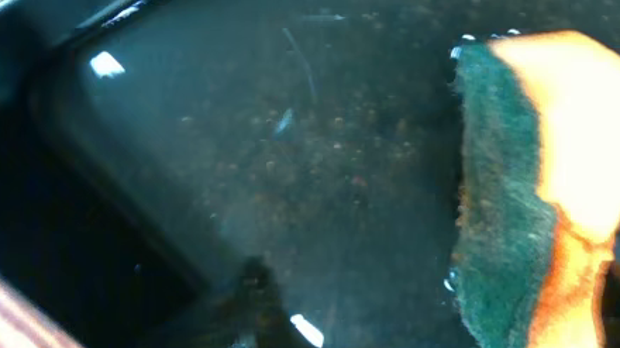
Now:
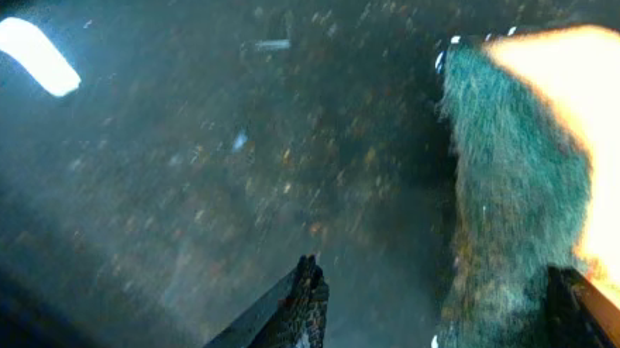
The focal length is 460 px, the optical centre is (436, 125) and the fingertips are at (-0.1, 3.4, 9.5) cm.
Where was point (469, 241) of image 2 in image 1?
[468, 190]
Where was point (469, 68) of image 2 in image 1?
[475, 58]
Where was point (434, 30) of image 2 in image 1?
[454, 29]
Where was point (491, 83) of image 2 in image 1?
[494, 70]
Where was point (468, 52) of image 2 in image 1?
[475, 47]
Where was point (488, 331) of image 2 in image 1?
[478, 264]
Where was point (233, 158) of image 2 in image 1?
[298, 121]
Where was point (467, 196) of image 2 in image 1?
[468, 154]
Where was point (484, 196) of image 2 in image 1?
[480, 154]
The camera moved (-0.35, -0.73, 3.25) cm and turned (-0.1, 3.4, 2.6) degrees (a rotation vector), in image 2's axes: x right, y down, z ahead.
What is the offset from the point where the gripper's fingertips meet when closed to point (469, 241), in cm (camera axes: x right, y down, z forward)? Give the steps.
Match in image 1: (468, 190)
Lens distortion: small
Corrected for the turn = (468, 190) rotated by (0.1, -3.4, -2.6) degrees = (444, 188)
Disparity in y = 188 - 241 = -53 px
Pixels from centre = 188 - 125 = 63 px
Depth = (focal length · move down - pixels from centre · move ahead) / disparity = (460 · (-0.73) - 63 · 3.25) / (-53) = (-335.8 - 204.75) / (-53) = -540.55 / (-53) = 10.2 cm
Right of the camera = (x - centre x) · depth / focal length = (469 - 436) · 10.2 / 460 = 0.7 cm
Down from the camera = (y - centre y) · depth / focal length = (241 - 125) · 10.2 / 460 = 2.6 cm
Offset = (right, down, depth) - fingertips = (0.7, 2.6, 10.2) - (-0.1, 3.4, 9.5) = (0.8, -0.8, 0.7) cm
Between the fingers? maybe
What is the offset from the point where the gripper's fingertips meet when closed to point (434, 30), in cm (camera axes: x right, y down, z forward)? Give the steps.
Match in image 1: (454, 29)
Lens distortion: small
Corrected for the turn = (454, 29) rotated by (0.1, -3.4, -2.6) degrees = (422, 28)
Disparity in x = 422 - 434 = -12 px
Pixels from centre = 422 - 436 = -14 px
Depth = (focal length · move right - pixels from centre · move ahead) / disparity = (460 · (-0.35) - (-14) · 3.25) / (-12) = (-161 - (-45.5)) / (-12) = -115.5 / (-12) = 9.6 cm
Right of the camera = (x - centre x) · depth / focal length = (434 - 436) · 9.6 / 460 = 0.0 cm
Down from the camera = (y - centre y) · depth / focal length = (30 - 125) · 9.6 / 460 = -2.0 cm
Offset = (right, down, depth) - fingertips = (0.0, -2.0, 9.6) - (-0.1, 3.4, 9.5) = (0.1, -5.4, 0.1) cm
Between the fingers? no
